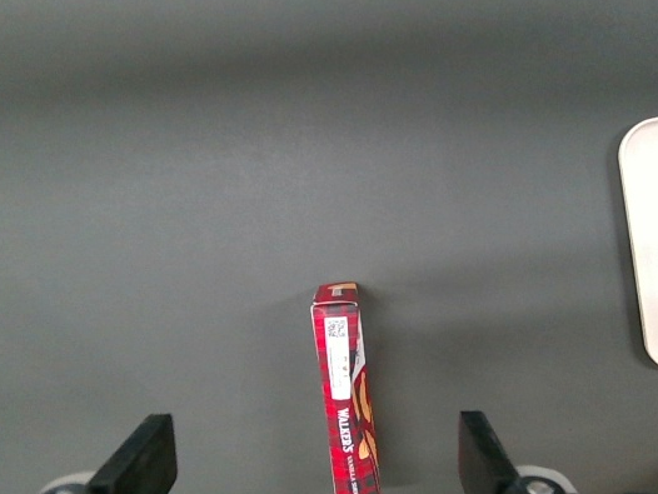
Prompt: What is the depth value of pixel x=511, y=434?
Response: Along the camera's viewing axis, pixel x=511, y=434 is 52.6cm out.

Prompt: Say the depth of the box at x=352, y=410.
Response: The box at x=352, y=410 has a depth from the camera of 41.4cm.

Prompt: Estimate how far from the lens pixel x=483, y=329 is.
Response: The range from the camera to pixel x=483, y=329 is 51.6cm.

